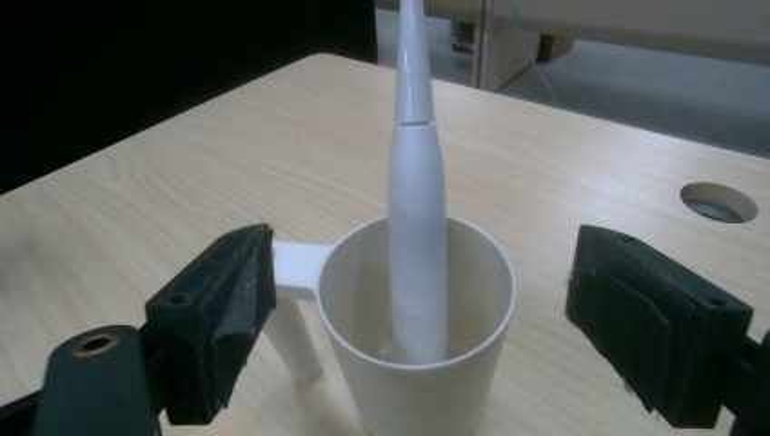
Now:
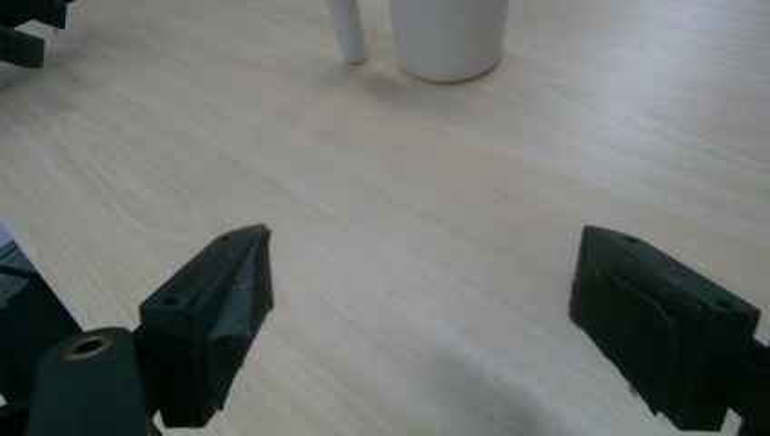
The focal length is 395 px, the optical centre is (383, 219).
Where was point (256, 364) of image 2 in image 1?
out of view
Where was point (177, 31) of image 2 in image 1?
[118, 260]
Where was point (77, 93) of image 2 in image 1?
out of view
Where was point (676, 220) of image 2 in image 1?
out of view
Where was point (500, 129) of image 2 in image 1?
out of view
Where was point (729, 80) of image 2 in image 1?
out of view
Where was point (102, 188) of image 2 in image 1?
out of view
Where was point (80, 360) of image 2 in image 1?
on the gripper
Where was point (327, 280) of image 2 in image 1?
out of view
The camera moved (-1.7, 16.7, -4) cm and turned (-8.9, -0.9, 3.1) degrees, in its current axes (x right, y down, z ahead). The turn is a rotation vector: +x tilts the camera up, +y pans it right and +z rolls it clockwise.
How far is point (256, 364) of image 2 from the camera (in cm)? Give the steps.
Match in image 1: out of view, so can't triangulate
Estimated depth ≈ 15.5 cm
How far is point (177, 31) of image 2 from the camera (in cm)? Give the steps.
Match in image 1: (118, 260)
Lens distortion: small
Without the rotation = (118, 260) rotated by (8.9, 0.9, -3.1) degrees = (130, 212)
Parallax in y = 212 - 31 = 181 px
Pixels from centre = 212 - 219 = -7 px
Depth = (focal length × move down - pixels from centre × move ahead) / parallax = (395 × 16.7 - (-7) × (-4)) / 181 = (6596.5 - 28) / 181 = 6568.5 / 181 = 36.3 cm
